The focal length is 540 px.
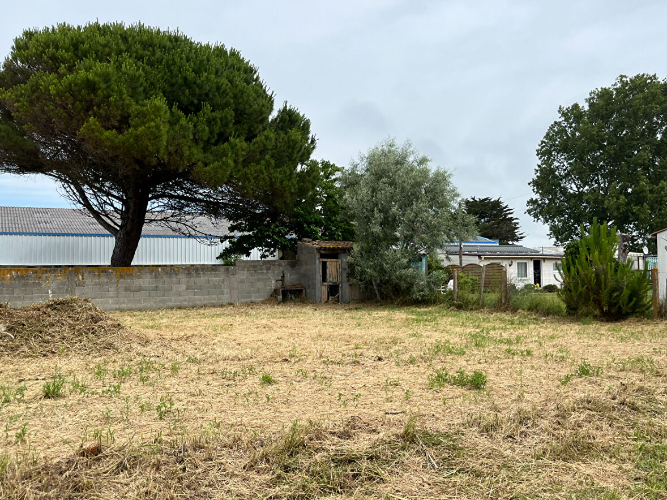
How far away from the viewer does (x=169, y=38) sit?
18562 millimetres

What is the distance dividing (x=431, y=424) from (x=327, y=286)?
15.5 metres

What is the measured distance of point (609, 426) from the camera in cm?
425

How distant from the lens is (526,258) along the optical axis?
32.9 meters

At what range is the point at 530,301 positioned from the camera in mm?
14399

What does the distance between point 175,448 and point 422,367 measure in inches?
148

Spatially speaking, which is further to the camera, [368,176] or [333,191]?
[333,191]

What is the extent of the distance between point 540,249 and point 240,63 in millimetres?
26669

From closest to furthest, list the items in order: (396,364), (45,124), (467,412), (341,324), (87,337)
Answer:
(467,412) < (396,364) < (87,337) < (341,324) < (45,124)

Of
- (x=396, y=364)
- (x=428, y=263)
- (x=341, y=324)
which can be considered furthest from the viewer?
(x=428, y=263)

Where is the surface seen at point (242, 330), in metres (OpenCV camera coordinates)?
(-1.88, 1.67, 11.11)

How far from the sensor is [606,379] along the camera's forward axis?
5.87m

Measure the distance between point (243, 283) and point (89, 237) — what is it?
13851 millimetres

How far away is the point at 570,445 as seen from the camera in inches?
150

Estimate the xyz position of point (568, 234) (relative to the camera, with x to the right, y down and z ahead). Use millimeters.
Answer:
(13664, -898, 31187)

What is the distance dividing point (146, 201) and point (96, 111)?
181 inches

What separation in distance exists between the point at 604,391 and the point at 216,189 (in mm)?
15024

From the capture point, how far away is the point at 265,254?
73.5 ft

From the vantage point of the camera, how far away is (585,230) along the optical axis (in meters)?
30.2

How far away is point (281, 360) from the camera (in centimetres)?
724

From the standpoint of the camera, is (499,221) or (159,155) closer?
(159,155)

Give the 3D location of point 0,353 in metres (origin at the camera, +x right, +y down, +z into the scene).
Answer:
(-4.52, 1.41, 7.37)

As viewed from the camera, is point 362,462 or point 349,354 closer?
point 362,462
